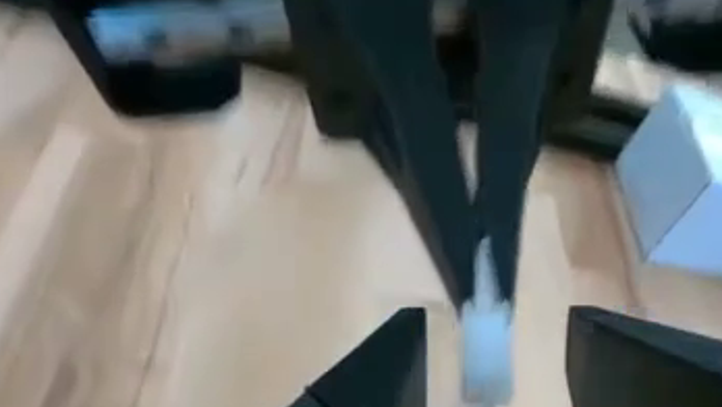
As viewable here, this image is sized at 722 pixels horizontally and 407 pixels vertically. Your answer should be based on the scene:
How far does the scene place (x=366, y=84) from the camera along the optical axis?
14.0cm

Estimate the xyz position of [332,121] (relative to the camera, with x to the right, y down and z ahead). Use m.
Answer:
(-0.007, -0.021, 0.172)

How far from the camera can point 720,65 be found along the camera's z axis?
17.6 centimetres

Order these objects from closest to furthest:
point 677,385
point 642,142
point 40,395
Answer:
point 677,385 → point 40,395 → point 642,142

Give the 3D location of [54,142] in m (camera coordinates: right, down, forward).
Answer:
(-0.161, -0.032, 0.375)

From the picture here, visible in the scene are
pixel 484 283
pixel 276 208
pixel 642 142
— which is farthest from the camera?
pixel 642 142

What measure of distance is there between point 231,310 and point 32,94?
0.18m

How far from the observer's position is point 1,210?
33.5cm

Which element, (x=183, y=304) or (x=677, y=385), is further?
(x=183, y=304)

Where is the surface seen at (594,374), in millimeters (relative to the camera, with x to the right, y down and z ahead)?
(33, 24, 90)

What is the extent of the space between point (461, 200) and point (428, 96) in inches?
0.90

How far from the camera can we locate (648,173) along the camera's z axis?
465 mm

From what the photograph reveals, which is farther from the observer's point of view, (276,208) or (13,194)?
(276,208)

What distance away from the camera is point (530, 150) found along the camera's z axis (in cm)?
12.7

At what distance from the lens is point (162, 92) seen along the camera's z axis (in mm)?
193

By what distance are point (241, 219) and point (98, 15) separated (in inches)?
8.27

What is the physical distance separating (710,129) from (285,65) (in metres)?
0.29

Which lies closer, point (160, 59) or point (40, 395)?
point (160, 59)

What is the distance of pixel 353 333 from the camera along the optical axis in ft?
1.11

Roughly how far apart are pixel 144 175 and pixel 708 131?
13.98 inches

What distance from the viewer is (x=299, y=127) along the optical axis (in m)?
0.44

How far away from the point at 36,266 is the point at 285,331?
0.12 metres

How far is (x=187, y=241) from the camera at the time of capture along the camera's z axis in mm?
351
